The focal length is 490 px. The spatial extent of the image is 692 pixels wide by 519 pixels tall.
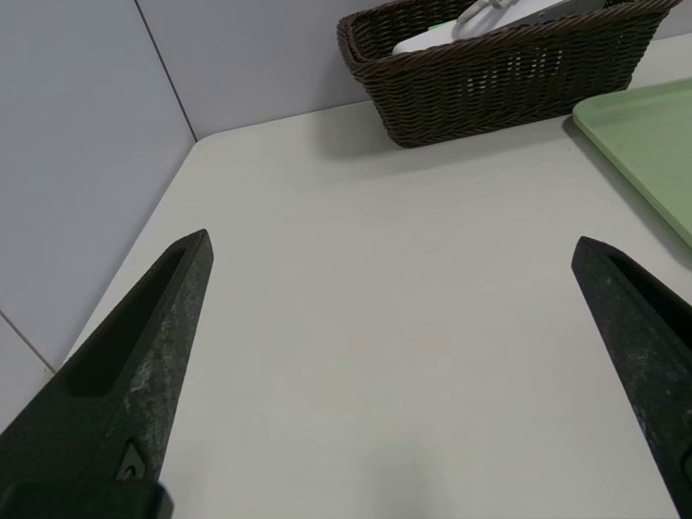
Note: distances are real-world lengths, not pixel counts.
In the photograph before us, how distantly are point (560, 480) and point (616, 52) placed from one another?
1.217 ft

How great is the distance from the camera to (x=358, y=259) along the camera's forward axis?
37.2 cm

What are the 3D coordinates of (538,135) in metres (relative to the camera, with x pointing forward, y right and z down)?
(0.452, 0.180, -0.116)

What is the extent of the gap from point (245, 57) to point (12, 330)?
414 millimetres

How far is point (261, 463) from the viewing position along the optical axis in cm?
25.8

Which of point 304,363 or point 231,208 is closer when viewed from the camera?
point 304,363

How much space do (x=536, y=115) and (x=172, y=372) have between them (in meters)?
0.46

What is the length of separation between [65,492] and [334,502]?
0.643 feet

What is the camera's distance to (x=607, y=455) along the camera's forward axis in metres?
0.22

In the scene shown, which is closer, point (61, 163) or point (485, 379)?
point (485, 379)

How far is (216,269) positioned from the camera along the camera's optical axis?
40.4cm

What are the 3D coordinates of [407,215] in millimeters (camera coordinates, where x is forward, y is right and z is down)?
(401, 51, -36)

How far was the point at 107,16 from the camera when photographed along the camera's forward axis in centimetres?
49.4

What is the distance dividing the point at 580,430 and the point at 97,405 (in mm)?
226

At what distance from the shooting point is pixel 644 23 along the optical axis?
0.39 m

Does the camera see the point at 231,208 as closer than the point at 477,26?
No

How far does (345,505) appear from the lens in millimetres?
230

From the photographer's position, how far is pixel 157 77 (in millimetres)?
579

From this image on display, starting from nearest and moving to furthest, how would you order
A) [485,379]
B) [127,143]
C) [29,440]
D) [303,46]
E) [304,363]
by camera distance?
1. [29,440]
2. [485,379]
3. [304,363]
4. [127,143]
5. [303,46]

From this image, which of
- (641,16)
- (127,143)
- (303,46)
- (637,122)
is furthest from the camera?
(303,46)

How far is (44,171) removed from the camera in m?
0.37

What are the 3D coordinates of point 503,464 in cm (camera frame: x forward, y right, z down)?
(22.7, 7.4, 9.6)

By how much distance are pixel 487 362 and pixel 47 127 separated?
372 mm
